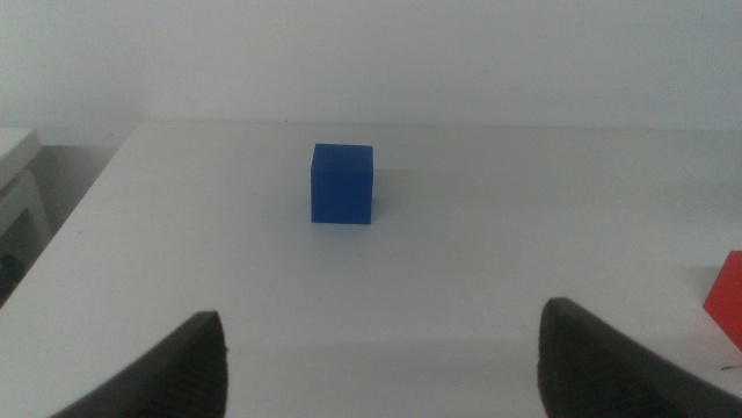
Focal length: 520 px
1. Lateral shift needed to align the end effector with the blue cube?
0.026 metres to the left
